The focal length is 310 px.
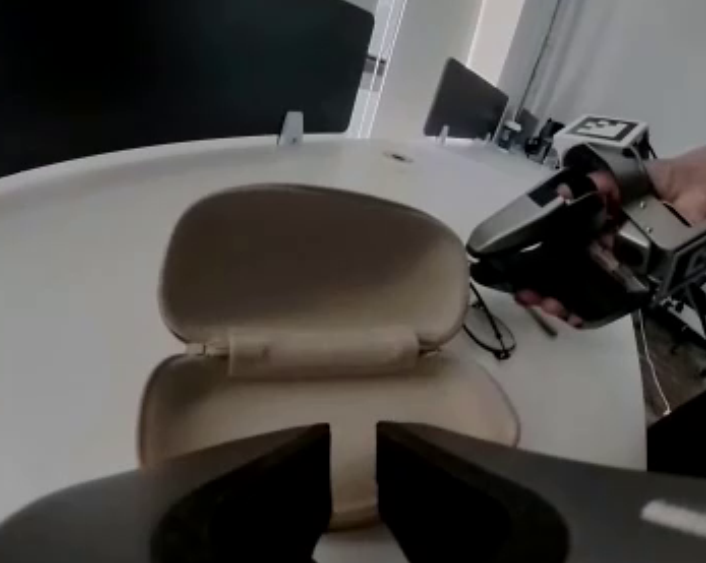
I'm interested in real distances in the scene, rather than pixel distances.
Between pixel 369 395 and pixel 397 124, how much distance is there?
4.043 ft

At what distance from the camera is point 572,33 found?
1964 mm

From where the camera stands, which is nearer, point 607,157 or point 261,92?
point 607,157

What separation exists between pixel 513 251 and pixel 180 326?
0.22 metres

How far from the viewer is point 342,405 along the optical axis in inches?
5.78

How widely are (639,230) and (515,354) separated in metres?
0.13

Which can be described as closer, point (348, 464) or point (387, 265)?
point (348, 464)

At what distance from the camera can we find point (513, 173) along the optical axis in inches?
35.65

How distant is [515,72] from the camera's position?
1.53 m

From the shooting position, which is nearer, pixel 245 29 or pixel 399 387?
pixel 399 387

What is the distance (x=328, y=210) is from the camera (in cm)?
14.5

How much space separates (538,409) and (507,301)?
0.12 m

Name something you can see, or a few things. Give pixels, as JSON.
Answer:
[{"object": "glasses", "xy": [489, 324]}]

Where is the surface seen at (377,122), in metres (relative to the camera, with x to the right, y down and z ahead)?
(0.088, -0.584, 1.052)

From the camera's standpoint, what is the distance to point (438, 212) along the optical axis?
0.42m

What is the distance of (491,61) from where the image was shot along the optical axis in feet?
4.23

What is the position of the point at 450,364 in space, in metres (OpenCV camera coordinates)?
(0.054, 0.046, 0.163)

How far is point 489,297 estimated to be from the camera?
280 millimetres
